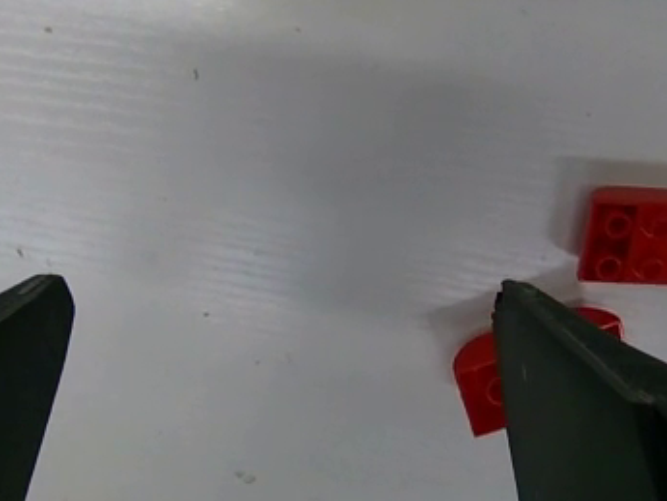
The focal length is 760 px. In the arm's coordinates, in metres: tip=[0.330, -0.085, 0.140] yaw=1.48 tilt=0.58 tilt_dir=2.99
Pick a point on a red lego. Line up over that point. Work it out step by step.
Red lego: at (650, 235)
Spot straight below the gripper: (269, 152)
Offset right in the picture ≈ 0.134 m
Offset up in the picture ≈ -0.025 m
Picture right, in the arm's axes = (cos(yaw), sin(yaw)) = (cos(1.48), sin(1.48)) = (0.091, 0.996)
Picture up, in the arm's axes = (-sin(yaw), cos(yaw)) = (-0.996, 0.091)
Move = offset right × picture right + offset up × picture up = 0.134 × (0.091, 0.996) + (-0.025) × (-0.996, 0.091) = (0.037, 0.131) m
Target = tip + move = (0.330, -0.085) + (0.037, 0.131) = (0.367, 0.046) m
Length of the move = √(0.037² + 0.131²) = 0.136 m
Lined up before the move (within 0.02 m)? 0.136 ≥ 0.02, so no
